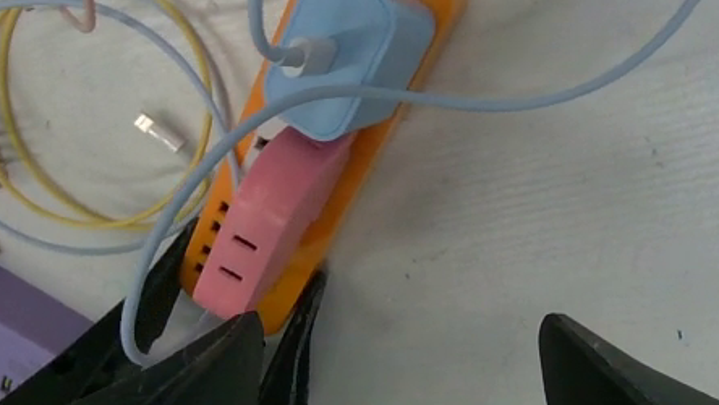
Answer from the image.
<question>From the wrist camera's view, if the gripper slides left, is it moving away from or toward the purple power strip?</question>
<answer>toward</answer>
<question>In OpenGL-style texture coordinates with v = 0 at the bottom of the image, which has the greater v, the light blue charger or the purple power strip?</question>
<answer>the light blue charger</answer>
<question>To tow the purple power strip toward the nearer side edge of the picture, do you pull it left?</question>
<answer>yes</answer>
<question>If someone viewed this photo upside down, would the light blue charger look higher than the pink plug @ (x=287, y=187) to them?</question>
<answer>no</answer>
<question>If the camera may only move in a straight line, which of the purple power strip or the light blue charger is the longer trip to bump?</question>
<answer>the purple power strip</answer>
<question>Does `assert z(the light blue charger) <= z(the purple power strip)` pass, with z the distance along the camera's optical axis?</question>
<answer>yes</answer>
